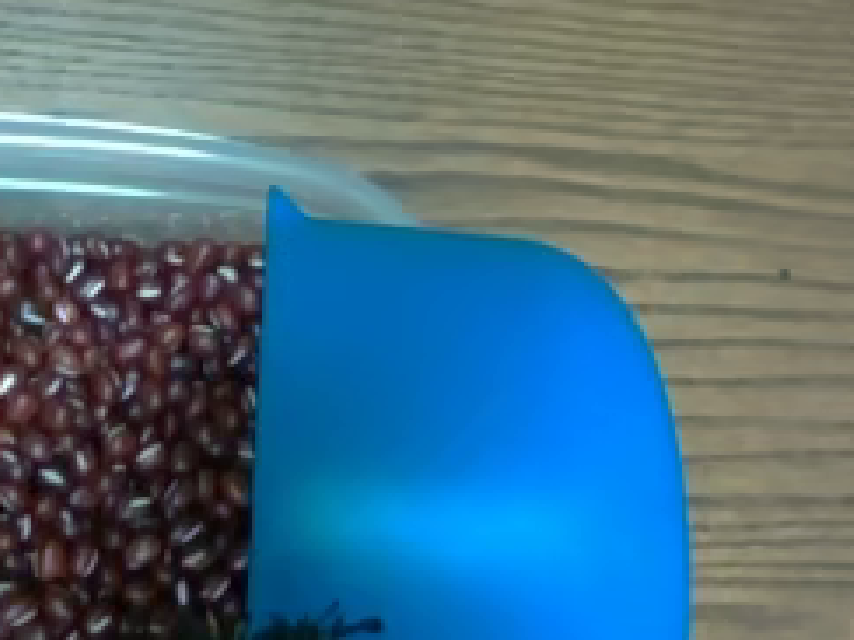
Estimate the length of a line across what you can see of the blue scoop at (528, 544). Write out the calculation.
Physical size ≈ 3.8 cm
Edges: (254, 532), (691, 552)
Size in pixels = √((691 − 254)² + (552 − 532)²) = 437 px
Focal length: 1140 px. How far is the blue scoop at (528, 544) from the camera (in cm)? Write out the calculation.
Distance = focal length × physical size ÷ size in pixels = 1140 × 3.8 ÷ 437 = 9.9 cm
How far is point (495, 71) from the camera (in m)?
0.296
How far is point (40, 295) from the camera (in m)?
0.225
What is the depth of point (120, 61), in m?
0.277
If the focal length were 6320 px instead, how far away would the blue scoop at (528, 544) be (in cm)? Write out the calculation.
Distance = focal length × physical size ÷ size in pixels = 6320 × 3.8 ÷ 437 = 55.0 cm
